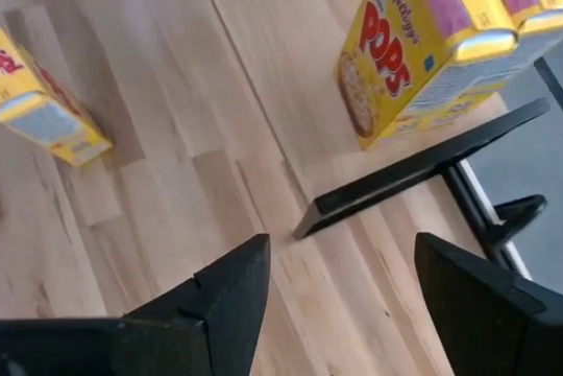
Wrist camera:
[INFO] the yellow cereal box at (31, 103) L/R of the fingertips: left
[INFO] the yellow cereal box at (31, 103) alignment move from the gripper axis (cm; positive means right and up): (-22.9, 2.6)
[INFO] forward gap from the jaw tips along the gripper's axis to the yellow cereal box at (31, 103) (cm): 16.8
